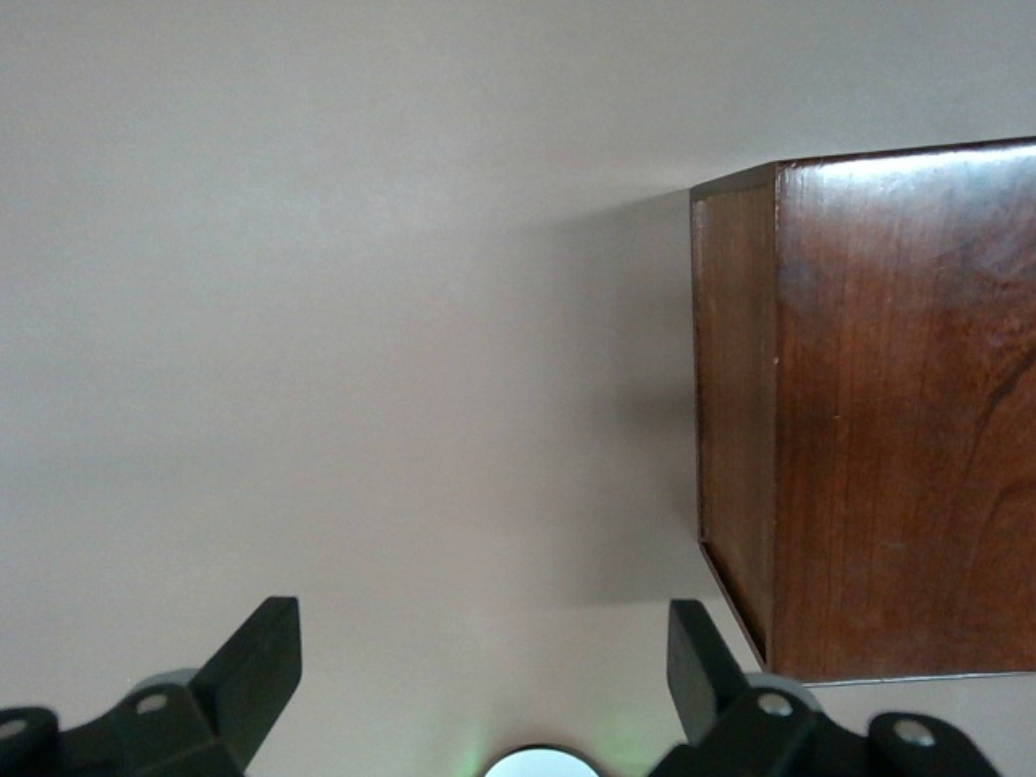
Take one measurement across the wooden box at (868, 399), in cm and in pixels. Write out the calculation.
True span ~ 33.8 cm
Edges: (862, 155), (876, 678)
Span in pixels = sqrt((876 - 862)**2 + (678 - 155)**2) = 523 px
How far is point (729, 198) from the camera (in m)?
0.446
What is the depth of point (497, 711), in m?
0.691
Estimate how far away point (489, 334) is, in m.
0.591
